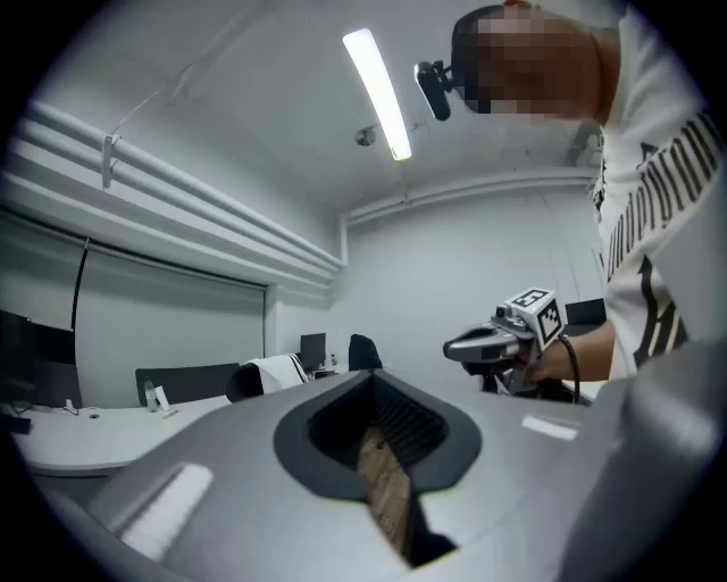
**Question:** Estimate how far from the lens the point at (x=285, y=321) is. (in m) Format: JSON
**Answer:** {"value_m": 1.81}

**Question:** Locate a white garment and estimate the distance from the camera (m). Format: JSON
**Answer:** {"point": [277, 372], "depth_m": 0.51}

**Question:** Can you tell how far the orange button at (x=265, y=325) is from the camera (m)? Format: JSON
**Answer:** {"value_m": null}

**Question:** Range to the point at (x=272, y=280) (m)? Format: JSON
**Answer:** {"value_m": 1.68}

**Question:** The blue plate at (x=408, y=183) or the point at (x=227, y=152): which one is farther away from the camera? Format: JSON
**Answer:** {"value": null}

